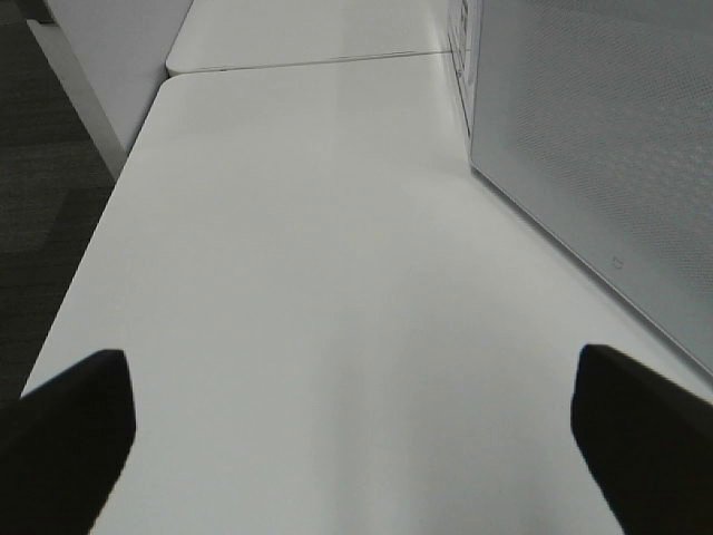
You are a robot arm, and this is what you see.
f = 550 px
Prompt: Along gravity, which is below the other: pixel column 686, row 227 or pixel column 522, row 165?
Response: pixel column 522, row 165

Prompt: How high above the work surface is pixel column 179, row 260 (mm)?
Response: 0 mm

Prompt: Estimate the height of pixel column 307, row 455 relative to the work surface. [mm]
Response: 0 mm

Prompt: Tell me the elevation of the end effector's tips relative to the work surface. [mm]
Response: 245 mm

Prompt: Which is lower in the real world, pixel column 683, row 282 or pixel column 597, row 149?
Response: pixel column 683, row 282

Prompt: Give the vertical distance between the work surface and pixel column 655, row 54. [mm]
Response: 188 mm

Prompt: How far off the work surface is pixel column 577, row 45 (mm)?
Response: 170 mm

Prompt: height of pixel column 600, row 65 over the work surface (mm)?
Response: 166 mm

